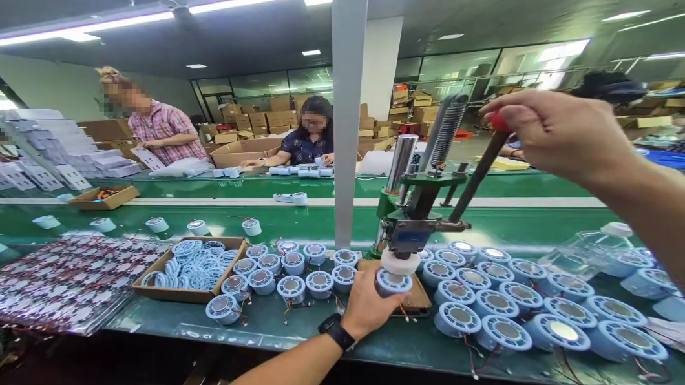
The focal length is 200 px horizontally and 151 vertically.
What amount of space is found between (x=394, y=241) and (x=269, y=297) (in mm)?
332

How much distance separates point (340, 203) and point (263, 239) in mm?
402

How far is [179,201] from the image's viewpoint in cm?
86.8

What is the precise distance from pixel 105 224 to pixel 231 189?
713 millimetres

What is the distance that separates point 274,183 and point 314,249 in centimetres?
85.5

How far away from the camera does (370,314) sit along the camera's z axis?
0.319 m

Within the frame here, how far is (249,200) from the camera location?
0.856 metres

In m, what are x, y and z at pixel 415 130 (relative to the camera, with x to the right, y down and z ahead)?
(1.704, -1.982, 5.532)

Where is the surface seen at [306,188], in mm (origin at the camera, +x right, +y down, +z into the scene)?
(-211, -30, 1159)

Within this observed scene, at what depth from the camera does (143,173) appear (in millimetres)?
1397

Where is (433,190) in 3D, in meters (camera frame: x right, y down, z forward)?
(0.111, -0.002, 0.283)

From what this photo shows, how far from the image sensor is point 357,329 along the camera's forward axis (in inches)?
11.81

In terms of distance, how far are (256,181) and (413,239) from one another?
1.141 meters

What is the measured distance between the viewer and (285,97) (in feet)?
15.955

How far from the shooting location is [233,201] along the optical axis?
33.54 inches

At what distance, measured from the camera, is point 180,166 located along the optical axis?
1.243 m

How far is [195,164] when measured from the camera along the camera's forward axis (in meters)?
1.275
